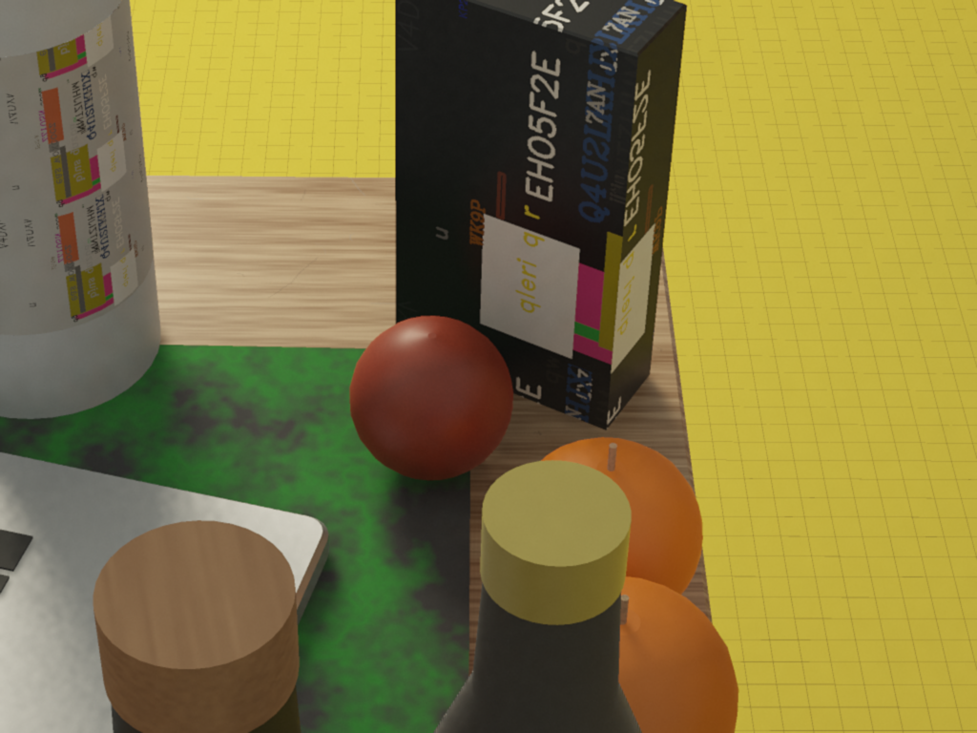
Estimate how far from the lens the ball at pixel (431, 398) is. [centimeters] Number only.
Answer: 73.4
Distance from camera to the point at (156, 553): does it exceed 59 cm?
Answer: No
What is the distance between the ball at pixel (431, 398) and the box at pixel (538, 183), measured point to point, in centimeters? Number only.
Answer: 8.2
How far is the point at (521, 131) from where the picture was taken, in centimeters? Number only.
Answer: 73.4
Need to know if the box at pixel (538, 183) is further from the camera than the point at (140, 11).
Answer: No
